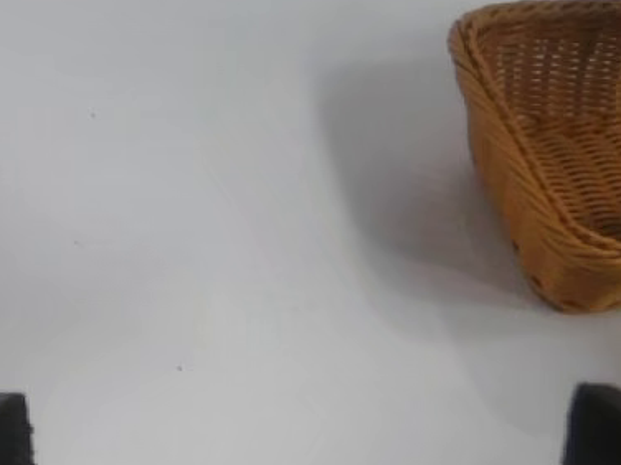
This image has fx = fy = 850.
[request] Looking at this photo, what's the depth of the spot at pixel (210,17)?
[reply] approx. 601 millimetres
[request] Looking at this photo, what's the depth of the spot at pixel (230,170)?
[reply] approx. 502 millimetres
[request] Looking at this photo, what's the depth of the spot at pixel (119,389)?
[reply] approx. 398 millimetres
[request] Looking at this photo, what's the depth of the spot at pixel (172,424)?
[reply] approx. 388 millimetres
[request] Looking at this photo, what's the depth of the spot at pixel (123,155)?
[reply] approx. 501 millimetres
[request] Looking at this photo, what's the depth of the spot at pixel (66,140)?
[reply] approx. 505 millimetres
